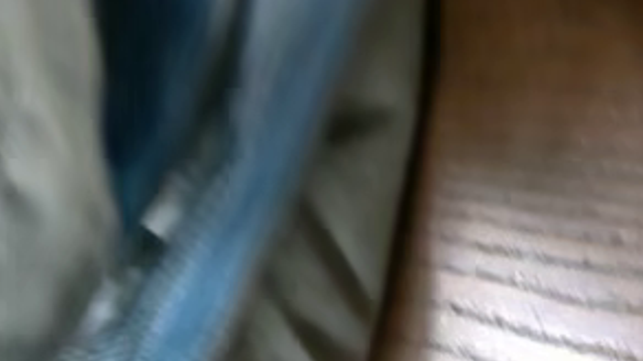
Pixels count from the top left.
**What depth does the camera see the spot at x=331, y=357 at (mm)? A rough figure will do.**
About 148 mm from the camera.

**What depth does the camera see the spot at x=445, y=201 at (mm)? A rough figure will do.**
About 136 mm from the camera.

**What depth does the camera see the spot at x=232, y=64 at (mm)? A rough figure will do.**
About 138 mm from the camera.

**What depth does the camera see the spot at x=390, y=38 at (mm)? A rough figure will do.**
About 127 mm from the camera.

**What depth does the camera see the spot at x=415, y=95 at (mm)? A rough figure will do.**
About 133 mm from the camera.

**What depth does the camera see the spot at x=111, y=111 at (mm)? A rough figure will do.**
About 165 mm from the camera.

